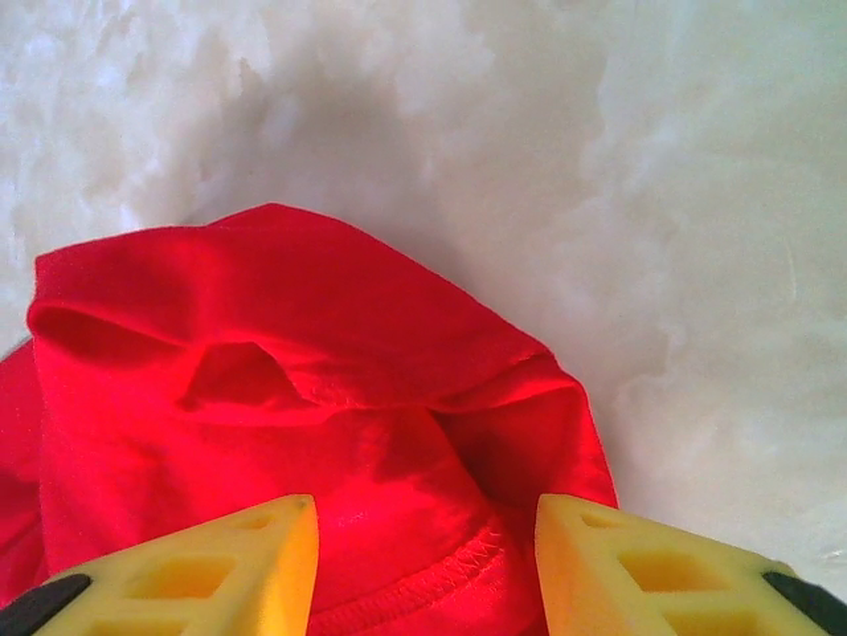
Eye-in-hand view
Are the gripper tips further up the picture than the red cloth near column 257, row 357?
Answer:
no
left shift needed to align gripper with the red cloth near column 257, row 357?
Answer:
yes
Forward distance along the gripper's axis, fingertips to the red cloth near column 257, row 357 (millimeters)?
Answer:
about 36mm
